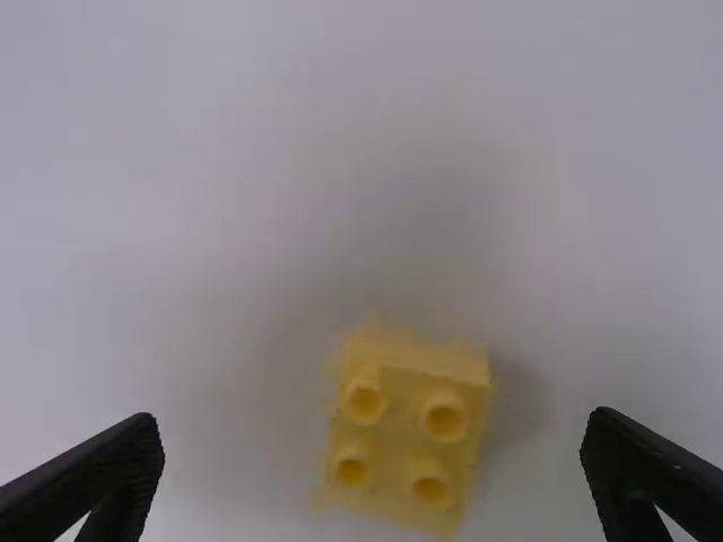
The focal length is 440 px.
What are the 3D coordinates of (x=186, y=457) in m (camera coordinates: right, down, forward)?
(-0.054, 0.053, 0.128)

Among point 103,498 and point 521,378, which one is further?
point 521,378

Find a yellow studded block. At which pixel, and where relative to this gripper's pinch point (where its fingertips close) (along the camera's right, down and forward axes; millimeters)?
(398, 446), offset (5, 3, 0)

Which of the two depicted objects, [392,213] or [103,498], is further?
[392,213]

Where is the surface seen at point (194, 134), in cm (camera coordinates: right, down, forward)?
(-4.4, -3.5, 10.9)

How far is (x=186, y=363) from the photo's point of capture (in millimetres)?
122

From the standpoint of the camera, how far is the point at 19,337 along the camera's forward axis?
5.09 inches

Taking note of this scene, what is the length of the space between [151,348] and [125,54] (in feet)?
0.251

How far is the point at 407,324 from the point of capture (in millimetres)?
110

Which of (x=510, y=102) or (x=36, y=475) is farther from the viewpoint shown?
(x=510, y=102)

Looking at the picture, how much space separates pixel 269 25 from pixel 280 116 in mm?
20

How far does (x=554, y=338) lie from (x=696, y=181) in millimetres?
46

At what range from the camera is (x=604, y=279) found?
10.0cm

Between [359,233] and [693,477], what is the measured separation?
3.03 inches

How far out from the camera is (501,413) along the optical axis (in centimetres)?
11.0

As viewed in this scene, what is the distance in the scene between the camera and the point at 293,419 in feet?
0.393

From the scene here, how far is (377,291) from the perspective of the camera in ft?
0.358

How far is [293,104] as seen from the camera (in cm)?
10.4
